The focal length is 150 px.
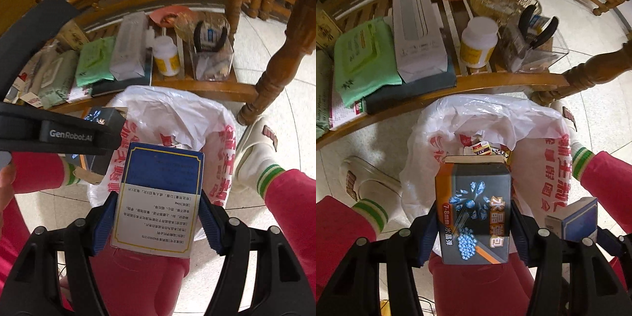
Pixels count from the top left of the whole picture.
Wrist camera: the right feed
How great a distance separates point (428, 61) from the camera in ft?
0.532

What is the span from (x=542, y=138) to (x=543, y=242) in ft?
0.757

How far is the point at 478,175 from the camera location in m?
0.098

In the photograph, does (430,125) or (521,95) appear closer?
(430,125)

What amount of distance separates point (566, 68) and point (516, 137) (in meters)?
0.443

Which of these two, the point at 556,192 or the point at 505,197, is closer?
the point at 505,197

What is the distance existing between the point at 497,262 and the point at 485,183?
6.2 centimetres

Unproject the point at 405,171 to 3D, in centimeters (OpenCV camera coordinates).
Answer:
(-8.6, 1.7, 18.0)

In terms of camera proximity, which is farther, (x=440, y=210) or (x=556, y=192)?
(x=556, y=192)

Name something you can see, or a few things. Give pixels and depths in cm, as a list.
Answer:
- wooden shelf (501,81): 23.4 cm
- pill bottle (478,43): 15.9 cm
- bag (482,147): 36.7 cm

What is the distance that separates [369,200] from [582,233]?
365mm

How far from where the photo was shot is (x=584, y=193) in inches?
19.78

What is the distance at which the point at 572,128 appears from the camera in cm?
34.9

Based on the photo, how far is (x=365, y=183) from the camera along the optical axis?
0.303 metres

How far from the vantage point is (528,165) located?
319mm

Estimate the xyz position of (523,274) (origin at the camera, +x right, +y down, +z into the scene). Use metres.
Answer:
(0.122, 0.282, 0.281)

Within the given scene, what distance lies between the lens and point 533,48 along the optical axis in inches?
7.06

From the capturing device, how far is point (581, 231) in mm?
96
